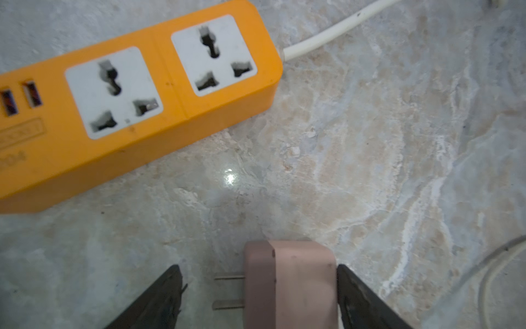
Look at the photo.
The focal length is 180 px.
L/R of the pink adapter at 293,285 w.r.t. gripper ... right
side shift to align with the orange power strip at 136,93 (mm; positive means right) ... -57
offset from gripper axis to the prongs at 228,305 (mm; use signs: + is right and down) ... [-17, +26]
Image up/down needed from the gripper axis for the orange power strip at 136,93 ... up
